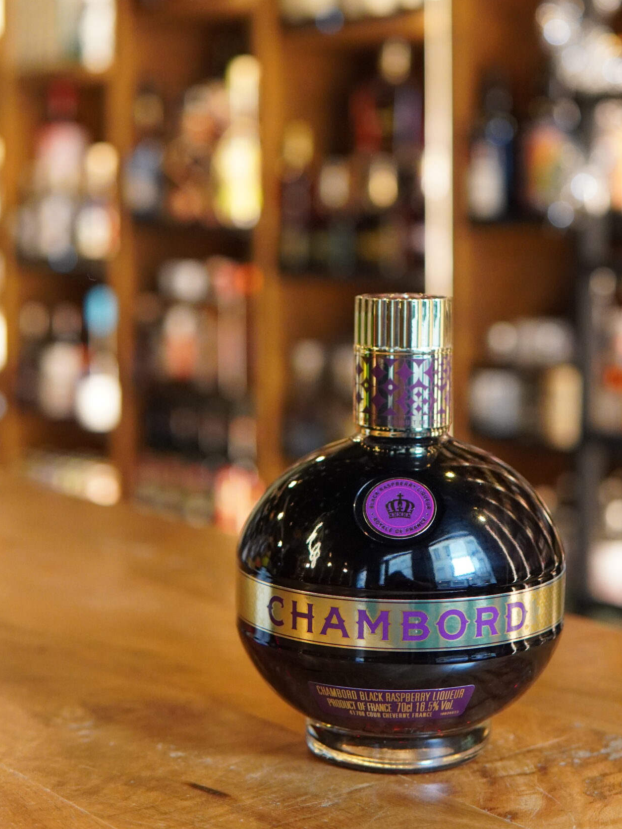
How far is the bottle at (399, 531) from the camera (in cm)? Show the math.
Edges: (399, 292), (399, 771)
Real span ≈ 17.9 cm
Span in pixels = 771 - 292 = 479 px
Focal length ≈ 1580 px
Distance = focal length × real span / span in pixels = 1580 × 17.9 / 479 = 59.0 cm
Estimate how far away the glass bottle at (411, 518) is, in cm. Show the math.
Edges: (396, 292), (396, 771)
Real span ≈ 18.0 cm
Span in pixels = 771 - 292 = 479 px
Distance = focal length × real span / span in pixels = 1580 × 18.0 / 479 = 59.4 cm
